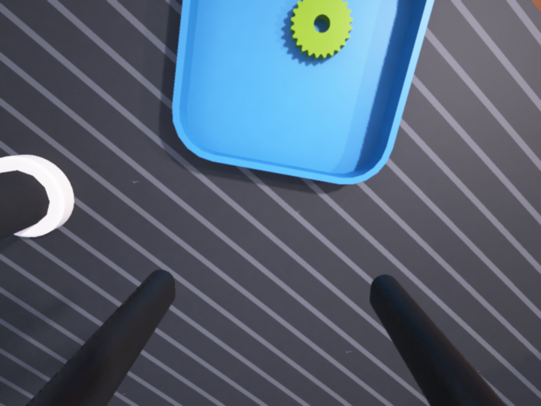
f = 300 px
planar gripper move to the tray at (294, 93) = Right: 0.8 in, up: 4.2 in
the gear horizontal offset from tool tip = Right: 1.6 in
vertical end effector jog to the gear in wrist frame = Up: 6.1 in
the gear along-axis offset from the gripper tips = 8.4 in
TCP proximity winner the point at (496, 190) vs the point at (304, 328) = The point at (304, 328)
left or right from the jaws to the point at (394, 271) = Right
